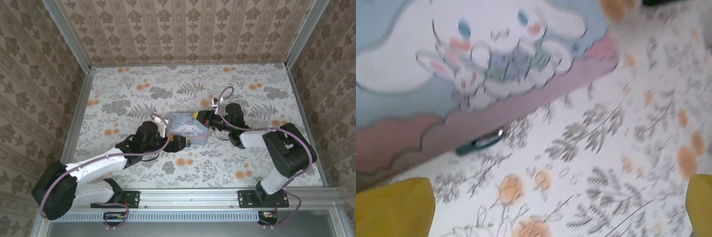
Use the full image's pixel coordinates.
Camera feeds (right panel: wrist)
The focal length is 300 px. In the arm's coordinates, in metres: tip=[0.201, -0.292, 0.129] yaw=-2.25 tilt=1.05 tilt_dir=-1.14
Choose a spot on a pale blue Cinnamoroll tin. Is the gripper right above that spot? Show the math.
Pale blue Cinnamoroll tin: pixel (460, 26)
Spot straight below the gripper: (442, 203)
Gap right in the image ~ -0.028 m, ignoring height (the point only appears right of the landing spot because of the viewpoint)
Gap up in the image ~ 0.070 m
Image right, in the arm's axes = (cos(yaw), sin(yaw)) = (cos(-2.25), sin(-2.25)) = (-0.628, -0.778)
Image up, in the arm's axes = (-sin(yaw), cos(yaw)) = (0.778, -0.628)
Move = gap right * image right + gap up * image up = -0.028 * (-0.628, -0.778) + 0.070 * (0.778, -0.628) = (0.072, -0.022) m
Goal = tip + move = (0.201, -0.292) + (0.072, -0.022) = (0.273, -0.314) m
Length of the move = sqrt(0.072**2 + (-0.022)**2) = 0.075 m
Lined up (within 0.02 m)? 0.075 >= 0.02, so no
